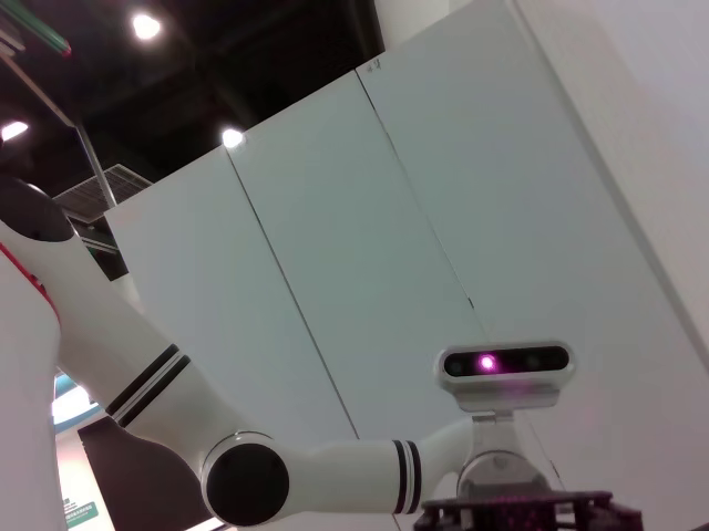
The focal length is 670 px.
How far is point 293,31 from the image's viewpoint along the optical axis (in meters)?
4.37

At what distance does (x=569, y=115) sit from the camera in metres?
1.42

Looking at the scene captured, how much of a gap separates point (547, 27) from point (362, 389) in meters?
0.86

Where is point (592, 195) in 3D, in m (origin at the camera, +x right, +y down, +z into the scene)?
(0.476, -0.152, 1.395)

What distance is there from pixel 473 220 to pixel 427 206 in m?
0.11

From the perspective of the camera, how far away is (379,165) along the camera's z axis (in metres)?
1.56

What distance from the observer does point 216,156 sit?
1.69 m

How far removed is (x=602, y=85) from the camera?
1.20 m

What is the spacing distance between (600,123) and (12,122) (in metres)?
3.73

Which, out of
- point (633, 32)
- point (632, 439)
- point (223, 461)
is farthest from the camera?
point (632, 439)

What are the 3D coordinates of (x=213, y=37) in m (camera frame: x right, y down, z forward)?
(-0.932, -1.456, 4.236)

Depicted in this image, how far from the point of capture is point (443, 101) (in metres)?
1.52

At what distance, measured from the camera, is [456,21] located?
59.95 inches

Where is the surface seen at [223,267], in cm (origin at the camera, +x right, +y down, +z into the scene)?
(-34.3, -0.4, 165.9)

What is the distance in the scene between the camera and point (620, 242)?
1368 mm

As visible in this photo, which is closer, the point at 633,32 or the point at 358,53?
the point at 633,32

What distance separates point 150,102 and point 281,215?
325.0 cm

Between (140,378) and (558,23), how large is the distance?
1110 mm

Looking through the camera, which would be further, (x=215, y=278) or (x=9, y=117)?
(x=9, y=117)

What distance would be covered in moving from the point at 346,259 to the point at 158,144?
3.68m

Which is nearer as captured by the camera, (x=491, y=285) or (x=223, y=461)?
(x=223, y=461)

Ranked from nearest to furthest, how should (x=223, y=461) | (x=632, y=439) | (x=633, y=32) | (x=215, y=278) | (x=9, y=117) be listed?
1. (x=223, y=461)
2. (x=633, y=32)
3. (x=632, y=439)
4. (x=215, y=278)
5. (x=9, y=117)

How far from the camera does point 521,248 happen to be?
1435 mm
